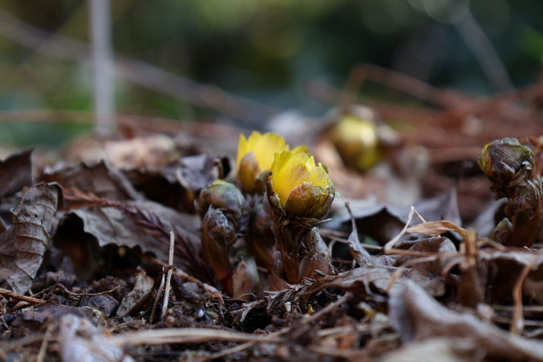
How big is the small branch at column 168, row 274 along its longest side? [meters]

~0.038 meters.

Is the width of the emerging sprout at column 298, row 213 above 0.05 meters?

No.

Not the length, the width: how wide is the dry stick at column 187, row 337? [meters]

~0.005 meters.

